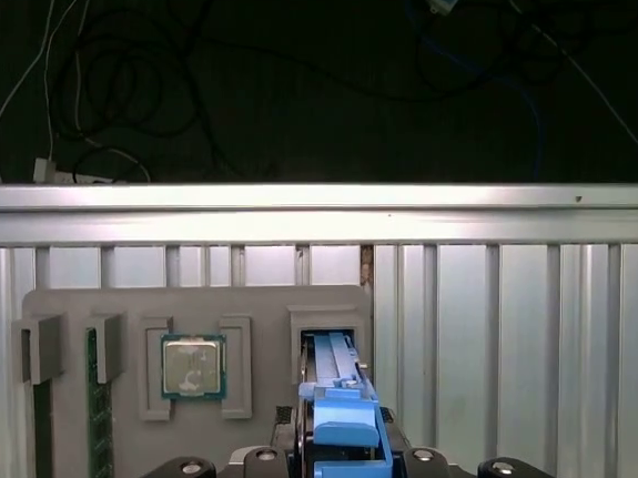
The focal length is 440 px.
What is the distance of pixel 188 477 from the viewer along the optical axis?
0.324ft

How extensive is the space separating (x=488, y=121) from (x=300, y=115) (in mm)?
486

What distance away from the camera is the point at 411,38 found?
1.132 meters

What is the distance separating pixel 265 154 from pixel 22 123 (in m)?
0.602

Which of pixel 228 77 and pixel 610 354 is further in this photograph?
pixel 228 77

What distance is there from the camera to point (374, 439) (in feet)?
0.395

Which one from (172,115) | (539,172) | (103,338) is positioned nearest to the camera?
(103,338)

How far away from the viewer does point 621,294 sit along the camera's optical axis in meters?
0.282

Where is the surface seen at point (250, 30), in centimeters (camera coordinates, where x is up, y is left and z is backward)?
(51.6, 17.1, -109.8)

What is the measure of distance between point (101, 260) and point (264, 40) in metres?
0.979

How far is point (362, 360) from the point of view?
25.4cm

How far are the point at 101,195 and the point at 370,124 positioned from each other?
36.76 inches

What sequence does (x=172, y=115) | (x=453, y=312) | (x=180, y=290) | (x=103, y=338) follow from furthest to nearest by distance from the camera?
(x=172, y=115) > (x=453, y=312) > (x=180, y=290) > (x=103, y=338)

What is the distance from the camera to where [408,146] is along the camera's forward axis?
3.706ft

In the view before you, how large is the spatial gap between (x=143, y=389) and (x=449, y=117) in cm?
107.1

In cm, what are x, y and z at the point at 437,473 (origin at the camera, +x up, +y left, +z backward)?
(-5.6, -2.8, -10.3)

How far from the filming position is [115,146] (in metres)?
1.070

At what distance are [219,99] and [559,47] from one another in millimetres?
887

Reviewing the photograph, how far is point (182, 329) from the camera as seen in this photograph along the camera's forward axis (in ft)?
0.819

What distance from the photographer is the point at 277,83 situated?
1.101 m

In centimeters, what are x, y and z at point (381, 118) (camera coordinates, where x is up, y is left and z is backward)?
(30.4, -15.6, -112.3)

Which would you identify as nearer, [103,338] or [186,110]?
[103,338]

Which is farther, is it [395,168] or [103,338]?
[395,168]
